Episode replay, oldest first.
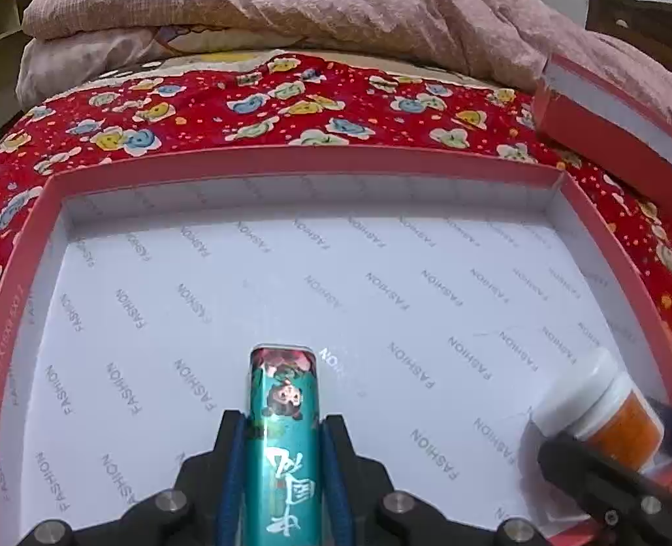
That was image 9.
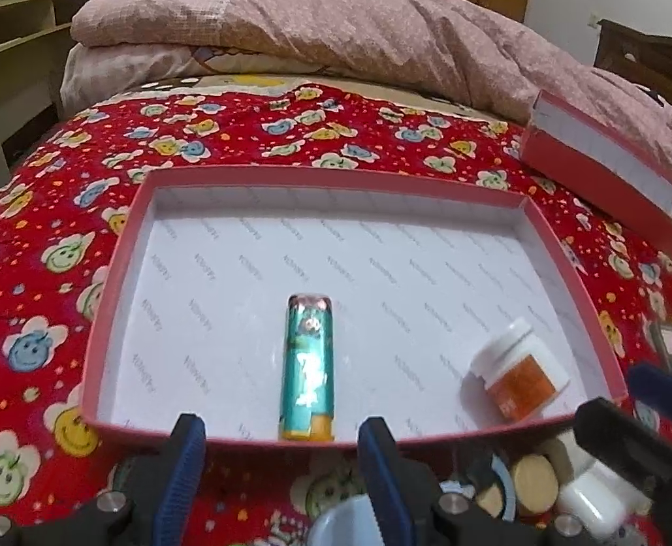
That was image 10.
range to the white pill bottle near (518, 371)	176 mm
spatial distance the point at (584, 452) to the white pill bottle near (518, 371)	61 mm
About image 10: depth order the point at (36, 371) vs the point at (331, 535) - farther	the point at (36, 371)
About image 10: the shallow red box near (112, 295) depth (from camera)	176 mm
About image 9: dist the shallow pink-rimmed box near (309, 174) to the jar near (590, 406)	152 mm
